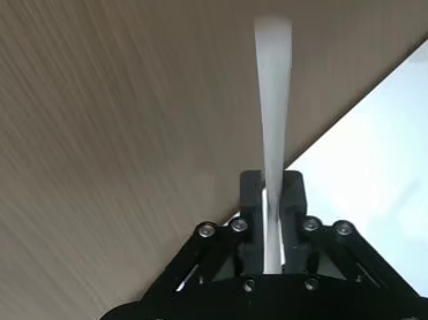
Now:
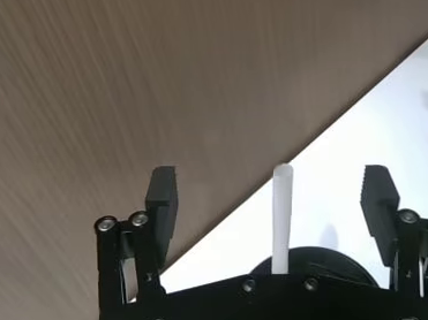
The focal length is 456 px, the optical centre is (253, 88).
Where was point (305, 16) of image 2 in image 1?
[313, 11]
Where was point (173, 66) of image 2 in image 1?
[177, 67]
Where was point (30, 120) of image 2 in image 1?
[29, 129]
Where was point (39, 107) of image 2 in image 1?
[38, 116]
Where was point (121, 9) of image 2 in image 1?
[122, 12]
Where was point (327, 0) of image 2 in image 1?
out of view
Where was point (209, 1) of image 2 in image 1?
out of view
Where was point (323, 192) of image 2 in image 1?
[331, 191]
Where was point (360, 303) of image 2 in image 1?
on the gripper
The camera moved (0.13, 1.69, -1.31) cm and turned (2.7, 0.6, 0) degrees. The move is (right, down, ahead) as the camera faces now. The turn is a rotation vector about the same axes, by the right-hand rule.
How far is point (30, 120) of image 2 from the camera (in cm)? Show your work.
Same point in image 1: (29, 129)
Lens distortion: small
Corrected for the turn = (29, 129) rotated by (-2.7, -0.6, 0) degrees = (22, 151)
Shift in y = 151 − 120 = 31 px
Pixels from centre = 151 − 88 = 63 px
Depth = (focal length × move down − pixels from centre × move ahead) / shift = (456 × 1.69 − 63 × (-1.31)) / 31 = (770.64 − (-82.53)) / 31 = 853.17 / 31 = 27.5 cm
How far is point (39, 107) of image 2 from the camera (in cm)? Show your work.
Same point in image 1: (38, 116)
Lens distortion: small
Corrected for the turn = (38, 116) rotated by (-2.7, -0.6, 0) degrees = (31, 138)
Shift in y = 138 − 107 = 31 px
Pixels from centre = 138 − 88 = 50 px
Depth = (focal length × move down − pixels from centre × move ahead) / shift = (456 × 1.69 − 50 × (-1.31)) / 31 = (770.64 − (-65.5)) / 31 = 836.14 / 31 = 27.0 cm
